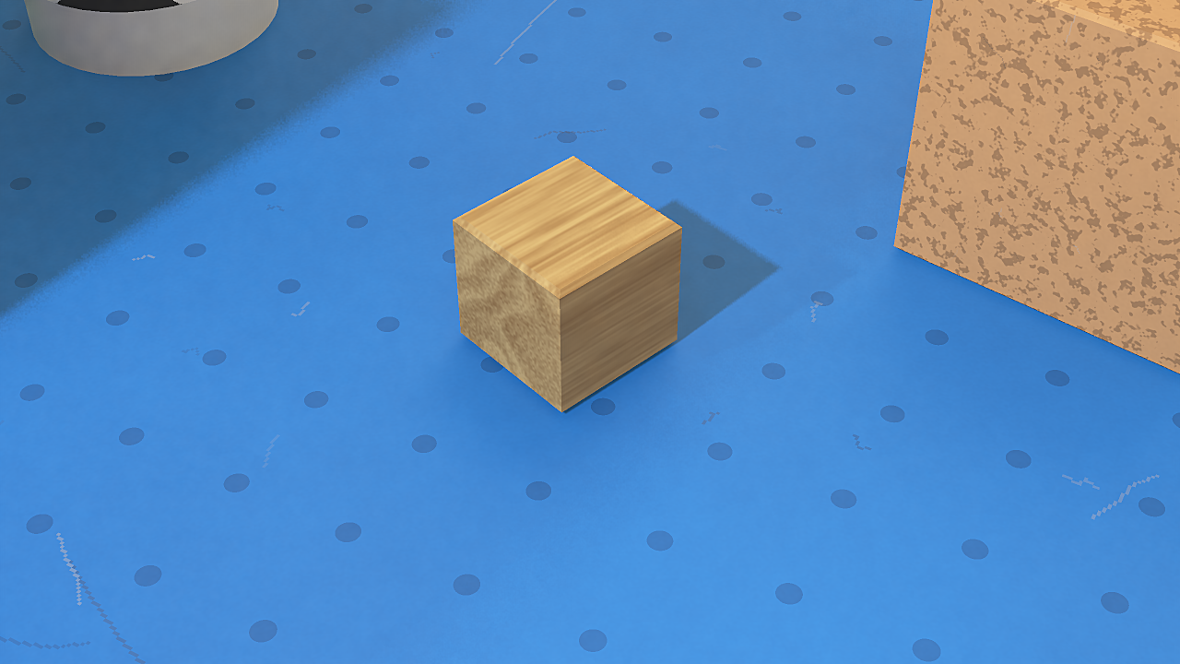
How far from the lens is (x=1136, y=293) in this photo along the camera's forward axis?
26.2cm

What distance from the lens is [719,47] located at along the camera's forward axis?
0.340 meters

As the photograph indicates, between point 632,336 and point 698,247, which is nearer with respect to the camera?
point 632,336

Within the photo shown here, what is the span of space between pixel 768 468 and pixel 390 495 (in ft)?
0.191

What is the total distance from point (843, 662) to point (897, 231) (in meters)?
0.092

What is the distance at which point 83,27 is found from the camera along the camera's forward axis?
1.070 feet

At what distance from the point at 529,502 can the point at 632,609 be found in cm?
2.5

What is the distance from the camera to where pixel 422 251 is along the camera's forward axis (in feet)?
0.953

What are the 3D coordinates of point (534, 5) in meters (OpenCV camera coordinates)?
(-0.012, -0.071, 0.353)

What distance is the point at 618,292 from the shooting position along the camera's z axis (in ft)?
0.829

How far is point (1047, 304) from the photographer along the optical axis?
275 millimetres

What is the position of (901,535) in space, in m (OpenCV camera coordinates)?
(0.046, 0.030, 0.241)

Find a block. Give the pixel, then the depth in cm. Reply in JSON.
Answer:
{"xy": [568, 280], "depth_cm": 24.5}

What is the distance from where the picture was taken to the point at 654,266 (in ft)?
0.839

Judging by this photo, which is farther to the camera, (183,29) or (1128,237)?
(183,29)

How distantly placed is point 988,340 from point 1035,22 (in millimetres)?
55

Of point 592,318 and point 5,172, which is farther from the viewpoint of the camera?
point 5,172

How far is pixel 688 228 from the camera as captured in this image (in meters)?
0.295
